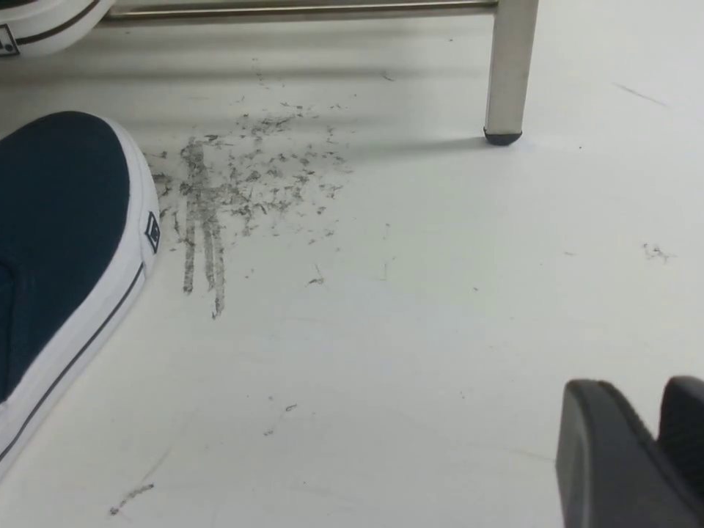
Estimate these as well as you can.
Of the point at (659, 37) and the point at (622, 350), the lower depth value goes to the point at (622, 350).
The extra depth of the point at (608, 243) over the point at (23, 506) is 9.3 cm.
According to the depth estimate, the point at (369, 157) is 38.5 cm from the camera.
